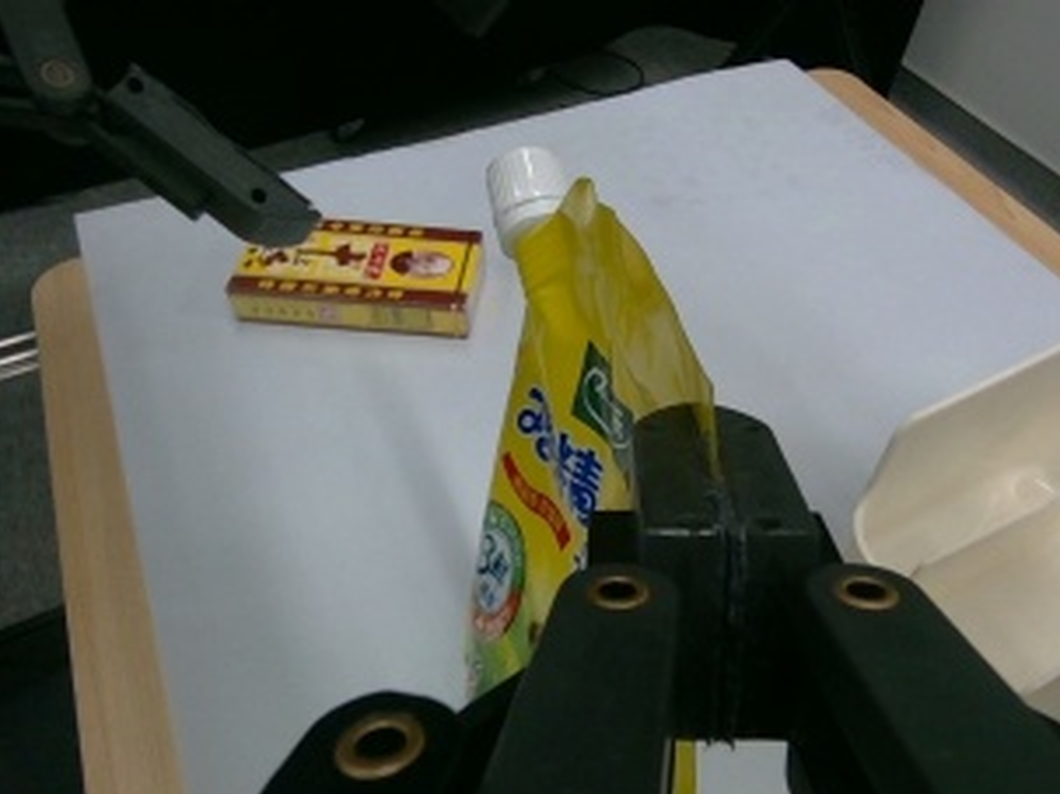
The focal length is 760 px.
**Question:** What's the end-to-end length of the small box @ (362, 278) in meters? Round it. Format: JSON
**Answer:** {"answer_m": 0.12}

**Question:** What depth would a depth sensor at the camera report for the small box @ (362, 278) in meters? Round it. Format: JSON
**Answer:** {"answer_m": 0.39}

